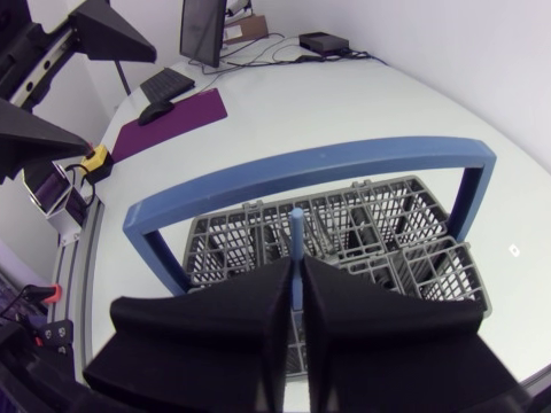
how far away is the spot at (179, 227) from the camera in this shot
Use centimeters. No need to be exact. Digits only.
40
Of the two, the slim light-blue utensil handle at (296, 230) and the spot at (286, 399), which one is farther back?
spot at (286, 399)
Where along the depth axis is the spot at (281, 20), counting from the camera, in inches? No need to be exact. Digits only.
58
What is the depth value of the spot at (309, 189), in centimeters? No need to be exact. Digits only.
40
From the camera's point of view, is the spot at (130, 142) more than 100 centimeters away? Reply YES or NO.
NO
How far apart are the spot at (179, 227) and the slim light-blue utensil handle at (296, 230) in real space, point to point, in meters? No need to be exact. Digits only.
0.34
